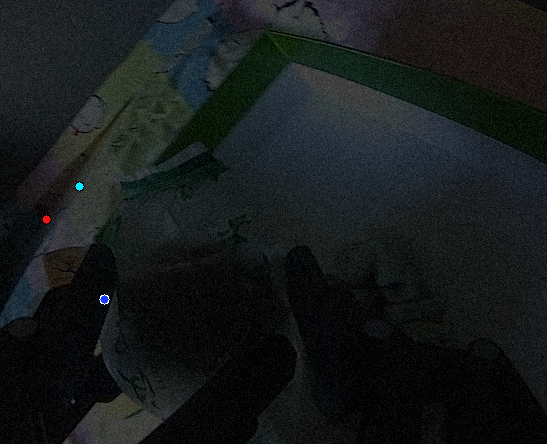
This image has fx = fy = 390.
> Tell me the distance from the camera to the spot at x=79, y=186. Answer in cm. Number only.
55.5
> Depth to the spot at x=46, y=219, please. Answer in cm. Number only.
63.1
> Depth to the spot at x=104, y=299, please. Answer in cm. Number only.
10.4
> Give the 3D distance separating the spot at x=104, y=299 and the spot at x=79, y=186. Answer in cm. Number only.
52.5
